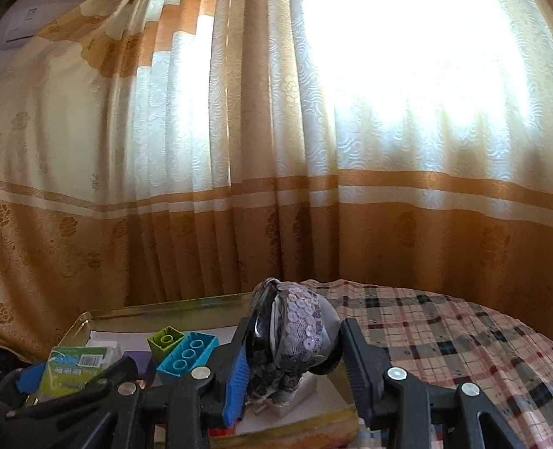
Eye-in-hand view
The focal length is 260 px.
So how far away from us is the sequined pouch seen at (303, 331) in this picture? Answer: 0.096 m.
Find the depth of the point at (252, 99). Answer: 0.550 m.
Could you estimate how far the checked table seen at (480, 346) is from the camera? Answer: 0.193 m.
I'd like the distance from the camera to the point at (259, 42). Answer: 0.526 m.
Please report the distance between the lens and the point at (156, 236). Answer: 0.985 m.
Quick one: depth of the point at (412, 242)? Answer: 0.444 m.
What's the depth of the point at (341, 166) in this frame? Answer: 0.468 m.
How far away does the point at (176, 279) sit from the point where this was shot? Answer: 0.960 m.
